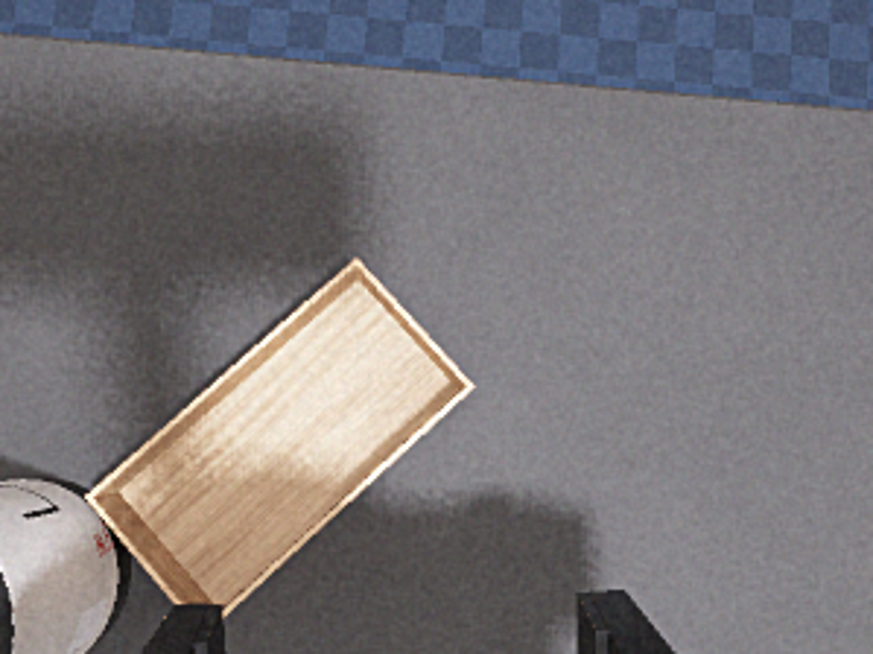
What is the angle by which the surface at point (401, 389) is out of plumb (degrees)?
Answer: 90°.
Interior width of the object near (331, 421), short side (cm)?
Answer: 4.9 cm.
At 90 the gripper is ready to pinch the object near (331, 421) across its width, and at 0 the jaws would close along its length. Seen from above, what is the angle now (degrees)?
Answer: 40°.
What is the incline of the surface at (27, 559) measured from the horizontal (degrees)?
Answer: 90°.
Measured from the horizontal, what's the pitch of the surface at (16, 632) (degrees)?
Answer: 90°.
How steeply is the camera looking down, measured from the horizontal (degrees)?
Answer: 82°.
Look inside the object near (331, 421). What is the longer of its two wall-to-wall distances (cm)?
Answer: 10.2 cm.
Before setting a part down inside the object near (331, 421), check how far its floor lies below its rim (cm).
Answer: 2.6 cm.
